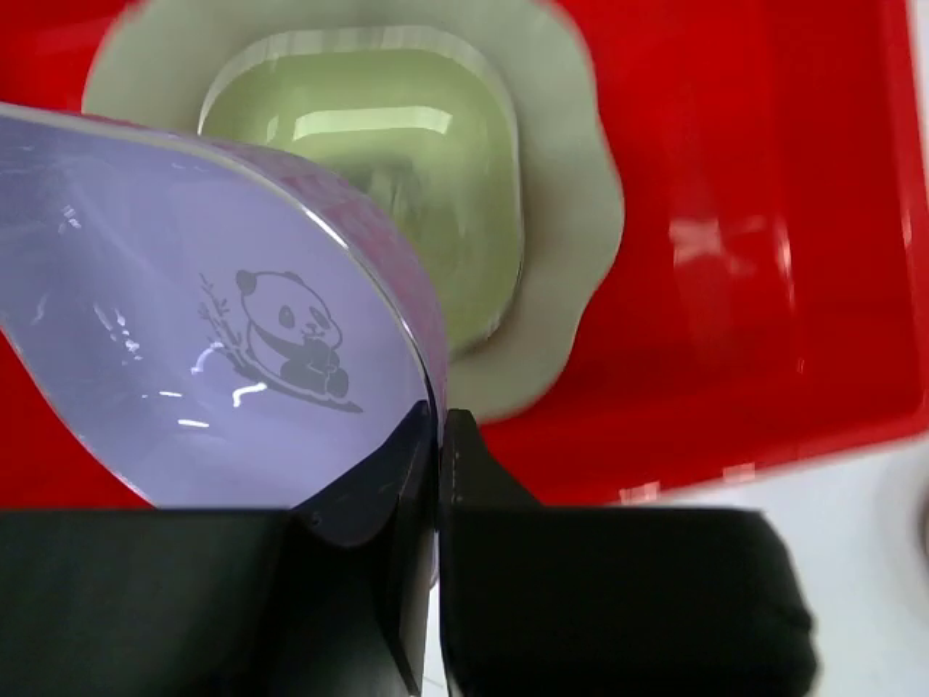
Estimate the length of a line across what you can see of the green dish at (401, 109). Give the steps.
True size: about 14.4 cm
Edges: (273, 36), (522, 252)
Size in pixels = sqrt((522 - 273)^2 + (252 - 36)^2) = 330 px
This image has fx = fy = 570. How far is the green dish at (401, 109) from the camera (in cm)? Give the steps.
Distance from the camera = focal length * true size / size in pixels = 570 * 14.4 / 330 = 24.9 cm
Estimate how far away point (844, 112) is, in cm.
25.8
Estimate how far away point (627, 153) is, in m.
0.30
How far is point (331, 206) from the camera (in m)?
0.12
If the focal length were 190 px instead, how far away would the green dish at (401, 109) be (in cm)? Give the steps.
Distance from the camera = focal length * true size / size in pixels = 190 * 14.4 / 330 = 8.3 cm
